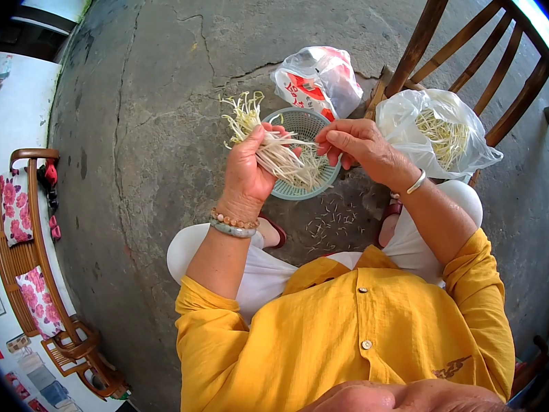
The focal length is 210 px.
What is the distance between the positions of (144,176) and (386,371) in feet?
3.378

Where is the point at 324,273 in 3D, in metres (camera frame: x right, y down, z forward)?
(0.093, 0.126, 0.371)

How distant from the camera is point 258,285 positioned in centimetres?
38.4

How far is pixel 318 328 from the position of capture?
22.1 centimetres

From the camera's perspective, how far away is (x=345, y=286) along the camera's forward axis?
0.271 meters

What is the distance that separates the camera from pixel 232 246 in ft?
0.940

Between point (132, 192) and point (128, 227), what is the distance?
18.4 centimetres

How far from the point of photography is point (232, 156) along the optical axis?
262mm

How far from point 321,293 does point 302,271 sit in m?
0.133

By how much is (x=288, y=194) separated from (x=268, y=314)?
0.419 m

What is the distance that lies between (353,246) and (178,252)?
581mm

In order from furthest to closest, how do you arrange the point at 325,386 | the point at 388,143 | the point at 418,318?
1. the point at 388,143
2. the point at 418,318
3. the point at 325,386

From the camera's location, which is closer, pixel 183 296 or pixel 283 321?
pixel 283 321

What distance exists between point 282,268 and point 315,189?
285 mm

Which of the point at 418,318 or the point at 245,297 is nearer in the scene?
the point at 418,318

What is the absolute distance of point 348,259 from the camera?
1.255 ft

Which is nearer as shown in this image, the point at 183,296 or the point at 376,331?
the point at 376,331

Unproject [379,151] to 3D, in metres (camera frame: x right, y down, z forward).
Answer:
(0.128, -0.066, 0.229)

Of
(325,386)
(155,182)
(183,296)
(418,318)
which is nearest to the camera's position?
(325,386)

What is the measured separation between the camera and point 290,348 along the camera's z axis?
20.8 cm

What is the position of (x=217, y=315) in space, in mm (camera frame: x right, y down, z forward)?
(-82, 155, 264)

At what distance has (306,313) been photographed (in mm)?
242

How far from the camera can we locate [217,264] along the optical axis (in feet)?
0.929
